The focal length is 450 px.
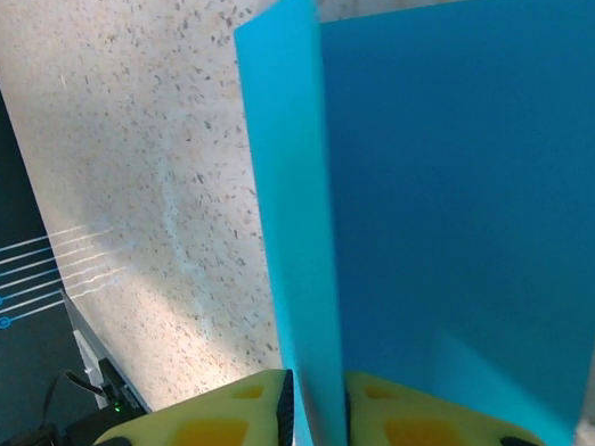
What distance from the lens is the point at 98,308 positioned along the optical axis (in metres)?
0.481

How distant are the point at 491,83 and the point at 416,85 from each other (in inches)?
0.62

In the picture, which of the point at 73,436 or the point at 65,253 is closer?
the point at 73,436

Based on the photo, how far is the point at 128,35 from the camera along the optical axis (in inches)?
7.83

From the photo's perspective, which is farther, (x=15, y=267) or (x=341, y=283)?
(x=15, y=267)

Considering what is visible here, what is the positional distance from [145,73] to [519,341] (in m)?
0.180

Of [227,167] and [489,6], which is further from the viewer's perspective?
[227,167]

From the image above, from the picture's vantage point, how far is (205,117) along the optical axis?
0.165 m

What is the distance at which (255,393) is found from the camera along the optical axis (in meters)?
0.077

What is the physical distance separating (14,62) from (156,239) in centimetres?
31.5

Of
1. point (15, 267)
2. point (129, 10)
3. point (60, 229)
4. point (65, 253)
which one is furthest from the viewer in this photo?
point (15, 267)

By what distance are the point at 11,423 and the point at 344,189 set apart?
0.835 m

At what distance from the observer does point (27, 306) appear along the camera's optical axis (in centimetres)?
68.4

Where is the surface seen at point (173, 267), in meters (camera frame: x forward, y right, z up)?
(0.246, -0.068, -0.025)

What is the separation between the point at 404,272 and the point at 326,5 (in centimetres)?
6.5

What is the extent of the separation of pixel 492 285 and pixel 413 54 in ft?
0.160

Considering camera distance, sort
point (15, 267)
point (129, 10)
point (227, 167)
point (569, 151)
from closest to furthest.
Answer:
1. point (569, 151)
2. point (227, 167)
3. point (129, 10)
4. point (15, 267)

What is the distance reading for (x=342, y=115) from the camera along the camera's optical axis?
106mm

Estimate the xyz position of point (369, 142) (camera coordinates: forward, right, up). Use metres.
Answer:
(0.102, 0.017, 0.018)

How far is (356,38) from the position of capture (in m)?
0.097

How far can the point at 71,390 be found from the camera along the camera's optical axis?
0.751m

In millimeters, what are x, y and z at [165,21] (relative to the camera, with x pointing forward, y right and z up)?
(167, -49, 76)

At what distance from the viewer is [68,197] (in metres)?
0.423
